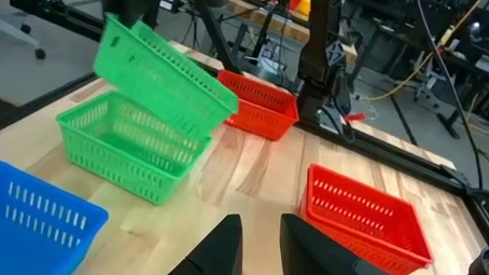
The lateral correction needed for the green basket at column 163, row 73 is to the left.
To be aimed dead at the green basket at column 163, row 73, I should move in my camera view up.
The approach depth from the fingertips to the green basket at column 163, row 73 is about 0.269 m.
